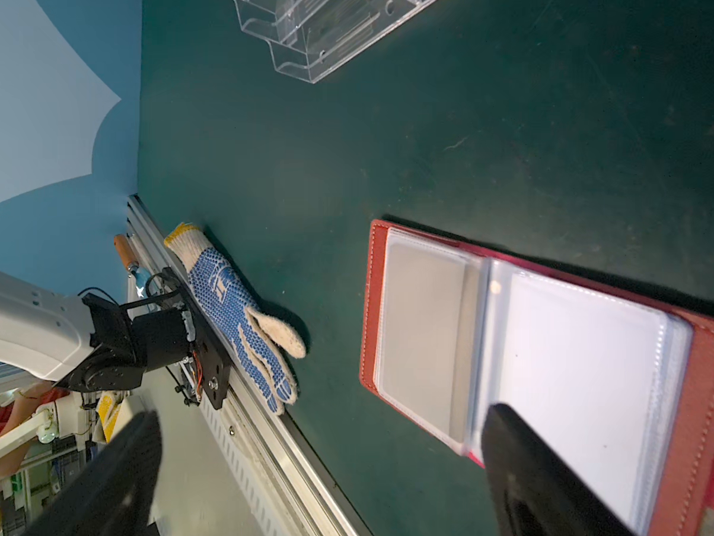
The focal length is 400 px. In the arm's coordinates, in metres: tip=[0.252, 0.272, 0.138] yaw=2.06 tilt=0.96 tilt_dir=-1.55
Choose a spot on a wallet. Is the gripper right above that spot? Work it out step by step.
Wallet: pixel (695, 386)
Going straight down, the gripper lands at: (542, 329)
Error right in the picture ≈ 0.046 m
Error up in the picture ≈ -0.005 m
Picture right, in the arm's axes = (cos(yaw), sin(yaw)) = (cos(2.06), sin(2.06)) = (-0.470, 0.883)
Picture up, in the arm's axes = (-sin(yaw), cos(yaw)) = (-0.883, -0.470)
Move = error right * picture right + error up * picture up = 0.046 * (-0.470, 0.883) + (-0.005) * (-0.883, -0.470) = (-0.017, 0.043) m
New position = tip + move = (0.252, 0.272) + (-0.017, 0.043) = (0.235, 0.315) m
Distance to move = sqrt((-0.017)^2 + 0.043^2) = 0.046 m
Lined up (within 0.02 m)? 0.046 >= 0.02, so no
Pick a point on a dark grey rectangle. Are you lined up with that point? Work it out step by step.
Dark grey rectangle: pixel (424, 330)
Going straight down, the gripper lands at: (542, 329)
Error right in the picture ≈ -0.058 m
Error up in the picture ≈ -0.018 m
Picture right, in the arm's axes = (cos(yaw), sin(yaw)) = (cos(2.06), sin(2.06)) = (-0.470, 0.883)
Picture up, in the arm's axes = (-sin(yaw), cos(yaw)) = (-0.883, -0.470)
Move = error right * picture right + error up * picture up = -0.058 * (-0.470, 0.883) + (-0.018) * (-0.883, -0.470) = (0.043, -0.043) m
New position = tip + move = (0.252, 0.272) + (0.043, -0.043) = (0.295, 0.229) m
Distance to move = sqrt(0.043^2 + (-0.043)^2) = 0.061 m
Lined up (within 0.02 m)? 0.061 >= 0.02, so no
